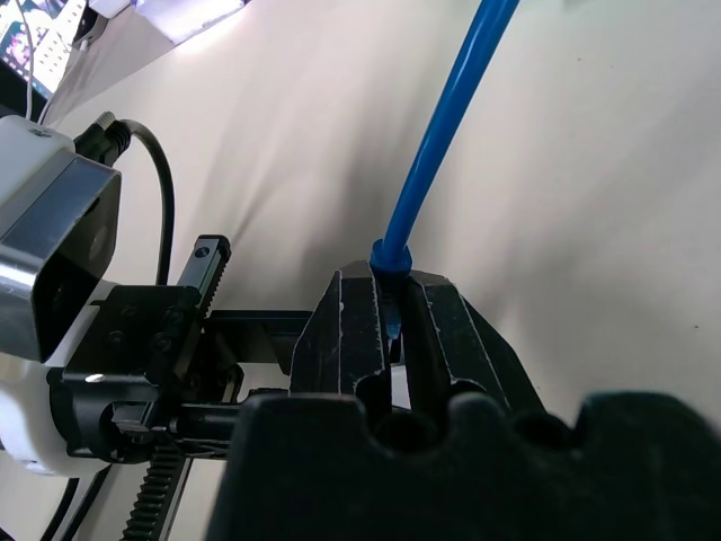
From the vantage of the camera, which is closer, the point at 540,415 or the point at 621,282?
the point at 540,415

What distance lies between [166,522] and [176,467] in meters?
0.014

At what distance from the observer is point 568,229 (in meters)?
0.132

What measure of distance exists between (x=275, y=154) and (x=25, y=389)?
0.162 m

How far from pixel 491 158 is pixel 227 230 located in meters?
0.150

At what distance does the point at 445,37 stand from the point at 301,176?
0.091m

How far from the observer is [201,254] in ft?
0.557

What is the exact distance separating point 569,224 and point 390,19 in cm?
15.1

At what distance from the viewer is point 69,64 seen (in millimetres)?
626

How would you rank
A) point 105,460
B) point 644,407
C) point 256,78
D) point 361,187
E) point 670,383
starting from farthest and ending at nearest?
point 256,78 > point 361,187 > point 105,460 > point 670,383 > point 644,407

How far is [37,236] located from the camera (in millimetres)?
89

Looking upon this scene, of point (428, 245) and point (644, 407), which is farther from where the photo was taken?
point (428, 245)

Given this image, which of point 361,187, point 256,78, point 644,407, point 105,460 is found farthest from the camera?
point 256,78

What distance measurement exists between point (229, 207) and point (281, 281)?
72mm

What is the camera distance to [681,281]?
0.110 meters

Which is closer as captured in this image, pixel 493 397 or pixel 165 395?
pixel 493 397

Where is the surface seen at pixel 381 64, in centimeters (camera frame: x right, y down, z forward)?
(1.3, -9.9, 21.5)

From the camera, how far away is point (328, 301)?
0.280ft

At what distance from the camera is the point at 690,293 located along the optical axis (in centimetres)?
10.8

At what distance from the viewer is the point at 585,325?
4.75 inches

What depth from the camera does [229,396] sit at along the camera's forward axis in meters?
0.165

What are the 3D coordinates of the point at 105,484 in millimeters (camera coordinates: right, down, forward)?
(-131, 114, 232)

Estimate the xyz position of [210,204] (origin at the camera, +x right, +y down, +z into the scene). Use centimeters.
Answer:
(-8.6, -3.8, 26.5)
